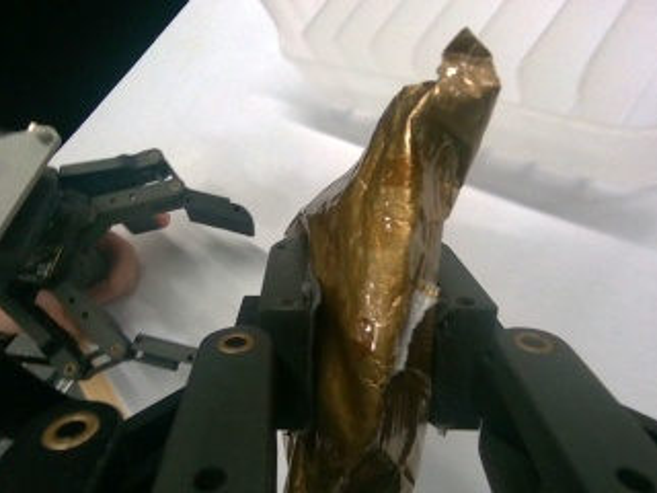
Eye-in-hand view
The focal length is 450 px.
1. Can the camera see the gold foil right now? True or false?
True
